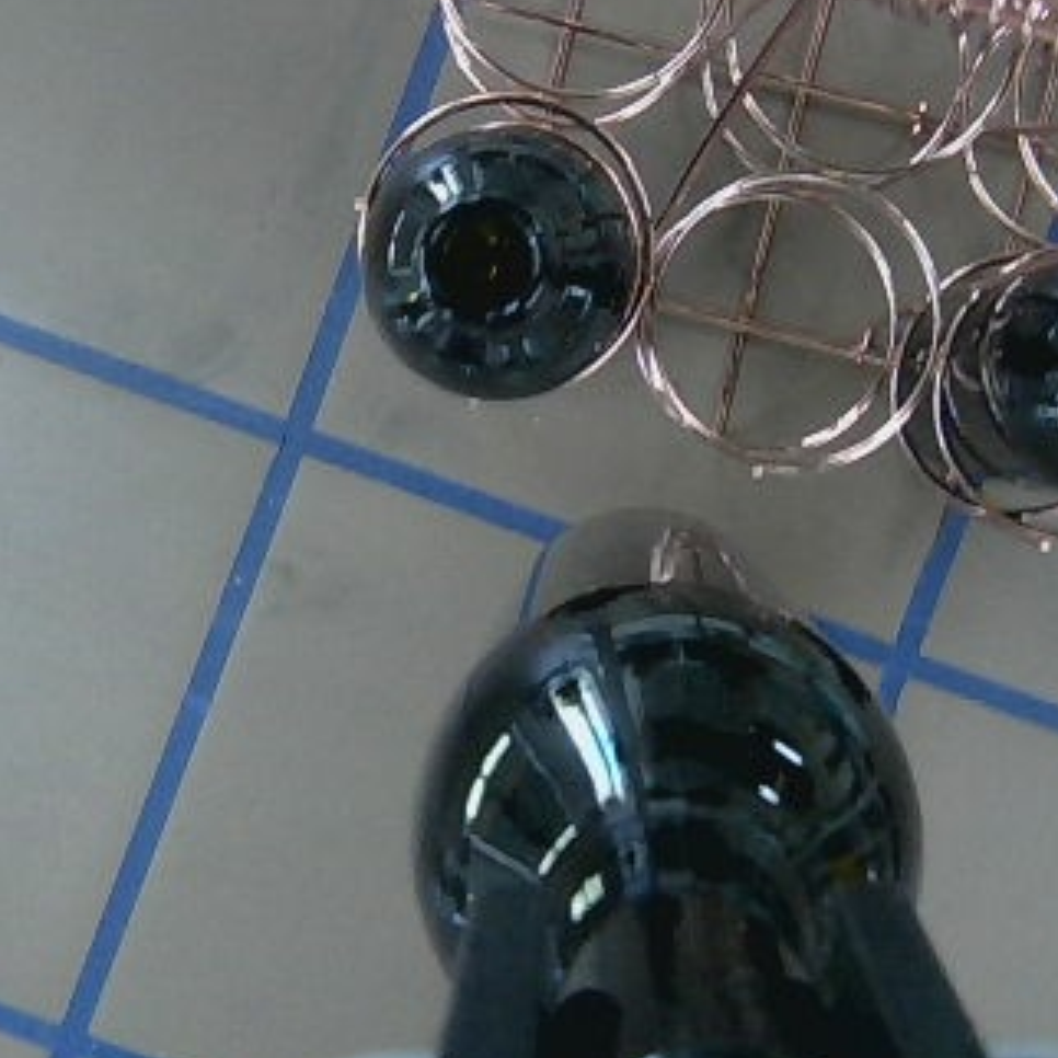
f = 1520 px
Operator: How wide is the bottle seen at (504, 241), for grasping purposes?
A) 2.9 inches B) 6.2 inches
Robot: A
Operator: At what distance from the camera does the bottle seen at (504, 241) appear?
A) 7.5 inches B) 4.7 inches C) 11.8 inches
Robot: C
